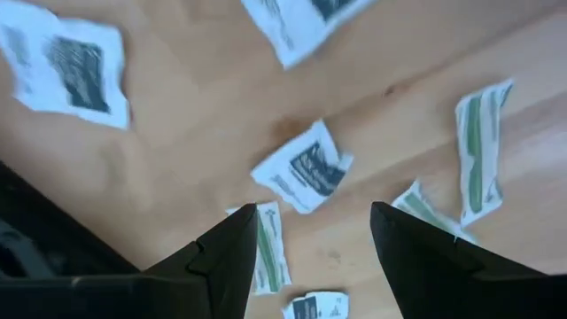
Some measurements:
(1) Is it the case that the slim green-printed strip near [268, 250] is closer to the camera than the small white packet near [302, 168]? Answer in JSON.
Solution: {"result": false}
(2) distance the slim green-printed strip near [268, 250] and the small white packet near [302, 168]
[centimetres] Answer in JSON.
Solution: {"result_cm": 8}
(3) Tell me the distance from the viewpoint to the surface at [16, 143]. [centimetres] Answer in JSON.
Solution: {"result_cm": 16}
(4) please estimate depth for the surface at [116, 44]
[centimetres] Answer in JSON.
Solution: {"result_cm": 13}
(5) Which of the surface at [193, 142] and the surface at [273, 214] is at the front, depth-wise? Answer in JSON.
Solution: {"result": "surface at [193, 142]"}
